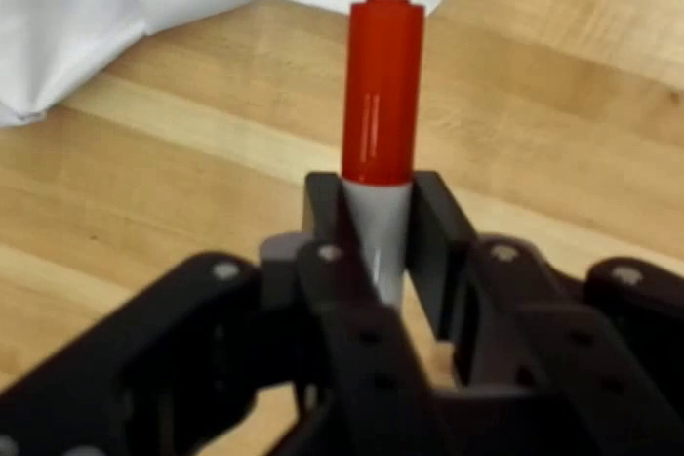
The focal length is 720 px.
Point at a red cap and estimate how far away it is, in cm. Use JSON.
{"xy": [386, 20], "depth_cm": 15.1}
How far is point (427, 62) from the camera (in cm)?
33.0
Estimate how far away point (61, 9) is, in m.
0.337
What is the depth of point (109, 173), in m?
0.395
